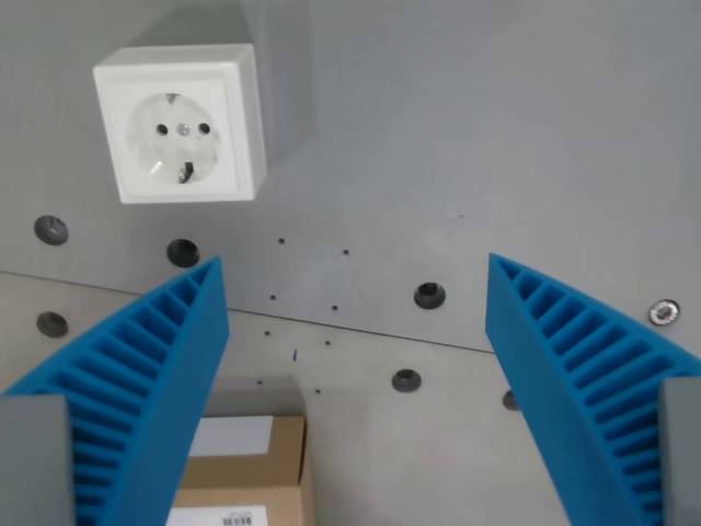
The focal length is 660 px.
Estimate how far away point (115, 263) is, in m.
0.372
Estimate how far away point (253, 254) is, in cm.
36.8
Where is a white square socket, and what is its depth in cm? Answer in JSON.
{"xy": [179, 104], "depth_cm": 29.1}
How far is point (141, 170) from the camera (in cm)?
29.5
